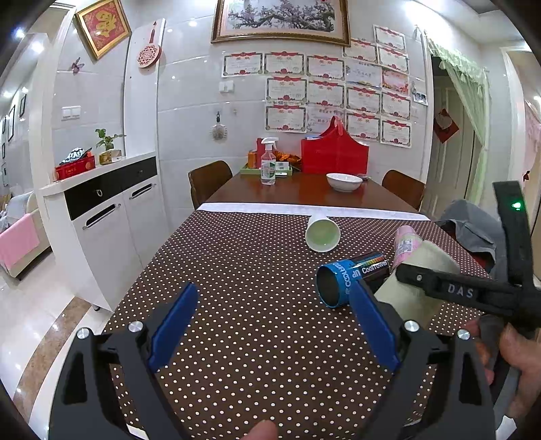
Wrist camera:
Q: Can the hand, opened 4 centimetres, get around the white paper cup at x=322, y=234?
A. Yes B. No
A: B
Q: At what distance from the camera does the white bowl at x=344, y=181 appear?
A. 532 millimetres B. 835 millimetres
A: B
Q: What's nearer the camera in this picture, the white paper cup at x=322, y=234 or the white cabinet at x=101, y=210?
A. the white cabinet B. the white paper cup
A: B
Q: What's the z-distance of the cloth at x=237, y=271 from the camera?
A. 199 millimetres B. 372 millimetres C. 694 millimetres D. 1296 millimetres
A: B
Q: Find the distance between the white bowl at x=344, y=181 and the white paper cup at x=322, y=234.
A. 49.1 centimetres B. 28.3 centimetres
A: A
